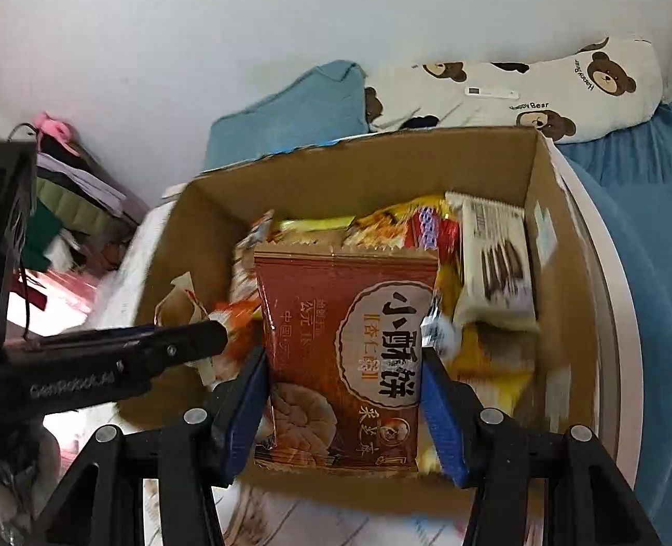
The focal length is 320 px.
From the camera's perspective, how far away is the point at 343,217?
1.002ft

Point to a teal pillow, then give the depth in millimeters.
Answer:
(292, 121), 973 millimeters

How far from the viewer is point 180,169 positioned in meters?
1.479

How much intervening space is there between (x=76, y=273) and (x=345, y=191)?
2.150 metres

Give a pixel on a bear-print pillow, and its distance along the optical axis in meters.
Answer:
(525, 90), 0.672 meters

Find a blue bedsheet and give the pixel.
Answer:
[666, 241]

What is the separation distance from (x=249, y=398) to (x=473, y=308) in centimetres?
16.3

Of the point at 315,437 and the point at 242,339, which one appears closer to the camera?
the point at 315,437

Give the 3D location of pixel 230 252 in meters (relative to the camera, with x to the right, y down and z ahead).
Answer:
(-0.119, -0.023, 0.349)

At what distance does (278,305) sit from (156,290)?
0.213 meters

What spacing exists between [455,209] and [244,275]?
195mm

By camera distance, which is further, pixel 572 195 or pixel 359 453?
pixel 572 195

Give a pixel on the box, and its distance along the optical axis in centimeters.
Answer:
(542, 162), 18.1 centimeters

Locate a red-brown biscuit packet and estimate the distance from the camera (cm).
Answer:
(344,360), 10.4 cm

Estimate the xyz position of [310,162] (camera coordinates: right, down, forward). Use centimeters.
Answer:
(-2.1, -9.0, 25.2)

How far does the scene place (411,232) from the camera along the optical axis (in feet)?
0.813

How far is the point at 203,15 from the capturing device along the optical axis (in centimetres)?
74.5

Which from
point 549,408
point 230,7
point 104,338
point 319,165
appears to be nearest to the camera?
point 104,338

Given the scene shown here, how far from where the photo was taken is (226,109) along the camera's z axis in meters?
1.130

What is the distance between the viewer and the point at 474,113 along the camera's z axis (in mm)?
737

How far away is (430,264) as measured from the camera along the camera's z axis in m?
0.099

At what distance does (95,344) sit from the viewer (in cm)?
8.4
